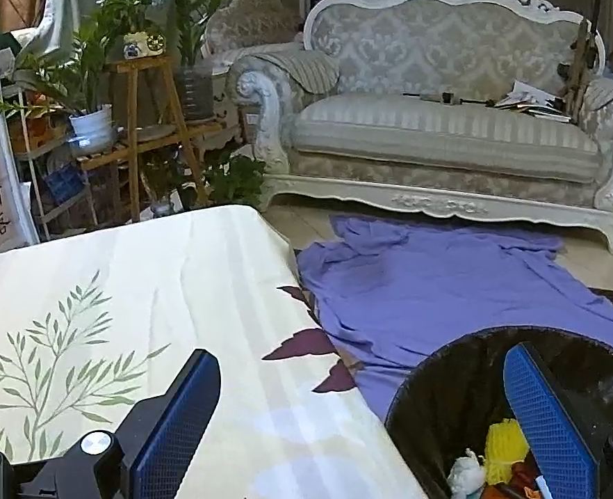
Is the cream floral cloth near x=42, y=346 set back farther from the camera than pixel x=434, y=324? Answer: nope
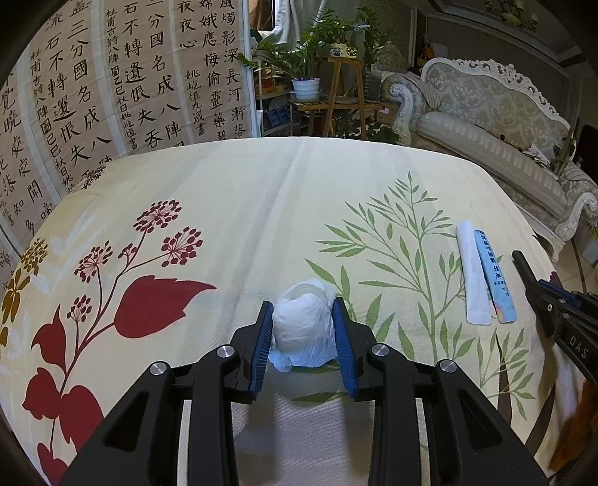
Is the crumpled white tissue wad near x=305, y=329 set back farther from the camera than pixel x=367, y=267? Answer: nope
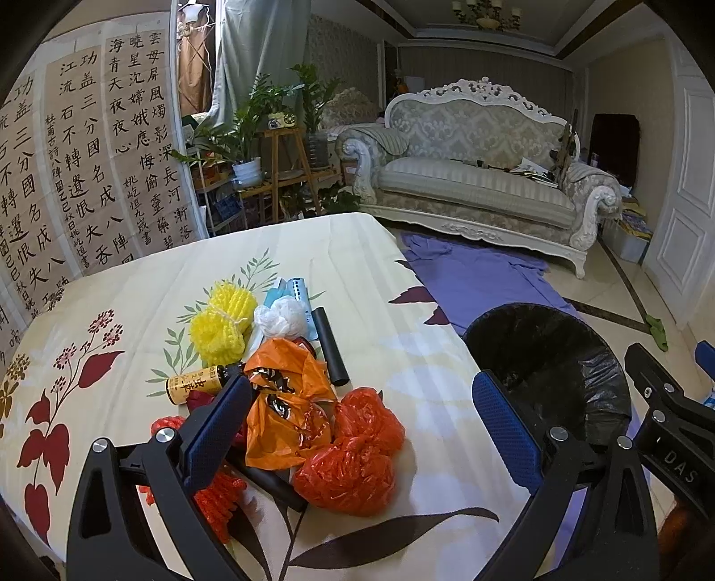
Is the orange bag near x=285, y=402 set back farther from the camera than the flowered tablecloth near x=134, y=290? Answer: nope
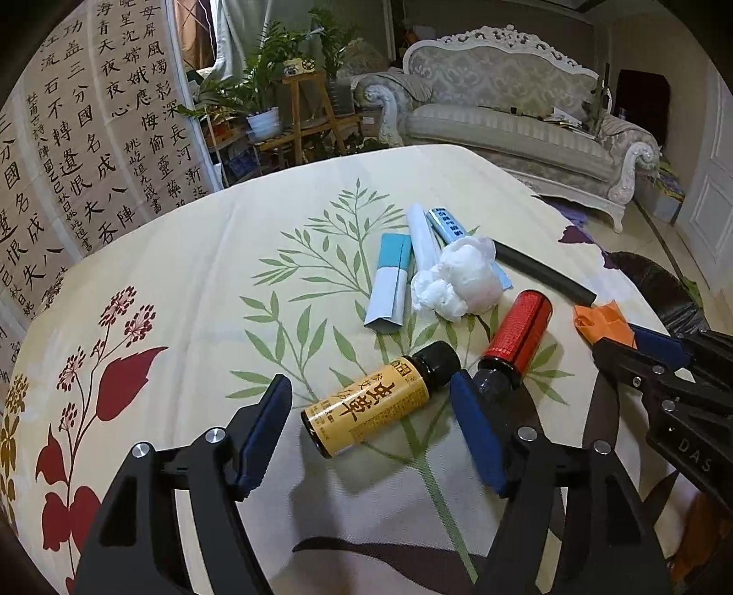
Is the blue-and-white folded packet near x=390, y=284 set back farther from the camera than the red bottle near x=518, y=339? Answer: yep
